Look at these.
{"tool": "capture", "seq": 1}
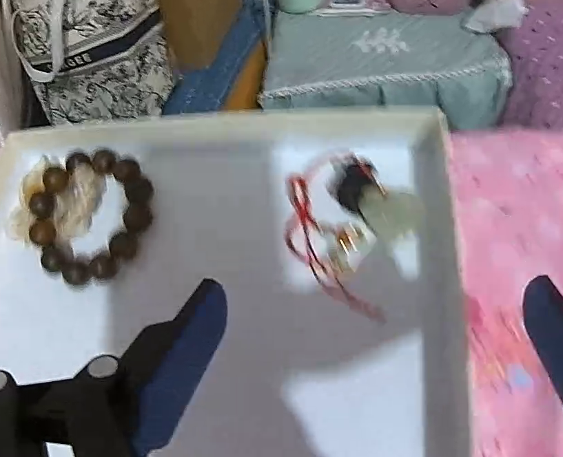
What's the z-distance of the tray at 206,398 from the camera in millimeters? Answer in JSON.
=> {"result_mm": 205}
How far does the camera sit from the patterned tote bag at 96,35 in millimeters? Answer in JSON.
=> {"result_mm": 568}
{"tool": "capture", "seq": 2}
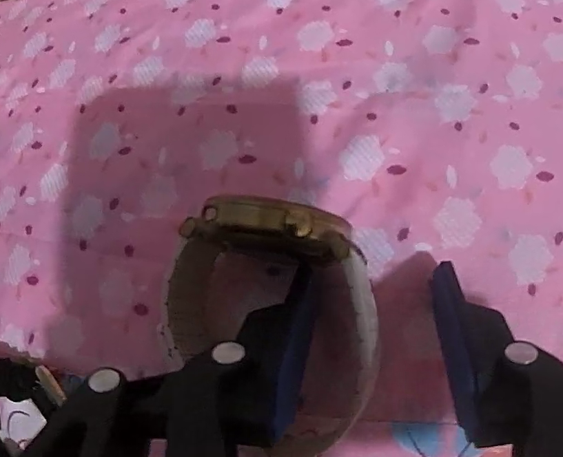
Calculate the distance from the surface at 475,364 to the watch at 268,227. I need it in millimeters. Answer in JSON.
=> {"result_mm": 57}
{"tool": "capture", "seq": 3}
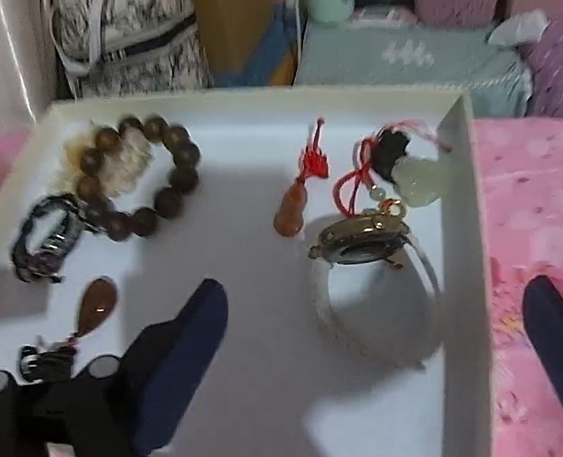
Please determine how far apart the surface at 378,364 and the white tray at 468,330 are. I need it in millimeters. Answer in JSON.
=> {"result_mm": 45}
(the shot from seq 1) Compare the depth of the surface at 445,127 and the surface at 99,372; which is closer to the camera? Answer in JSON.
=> {"result": "surface at 99,372"}
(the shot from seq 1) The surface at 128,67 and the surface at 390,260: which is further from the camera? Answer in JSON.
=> {"result": "surface at 128,67"}
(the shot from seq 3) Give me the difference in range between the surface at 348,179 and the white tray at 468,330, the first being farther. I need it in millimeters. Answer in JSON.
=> {"result_mm": 72}
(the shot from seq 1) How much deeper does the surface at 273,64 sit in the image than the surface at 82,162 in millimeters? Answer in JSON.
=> {"result_mm": 514}
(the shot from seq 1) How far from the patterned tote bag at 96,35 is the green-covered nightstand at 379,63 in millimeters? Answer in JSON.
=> {"result_mm": 499}
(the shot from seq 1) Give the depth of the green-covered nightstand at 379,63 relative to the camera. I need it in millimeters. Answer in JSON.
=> {"result_mm": 716}
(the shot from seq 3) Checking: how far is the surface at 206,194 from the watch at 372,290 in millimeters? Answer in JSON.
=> {"result_mm": 123}
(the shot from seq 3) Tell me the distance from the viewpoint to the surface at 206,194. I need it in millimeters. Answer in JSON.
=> {"result_mm": 271}
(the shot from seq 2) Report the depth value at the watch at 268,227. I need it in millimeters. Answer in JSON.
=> {"result_mm": 103}
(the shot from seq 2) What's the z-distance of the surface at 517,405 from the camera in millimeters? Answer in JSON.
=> {"result_mm": 65}
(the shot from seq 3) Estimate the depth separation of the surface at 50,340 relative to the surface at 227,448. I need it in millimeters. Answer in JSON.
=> {"result_mm": 51}
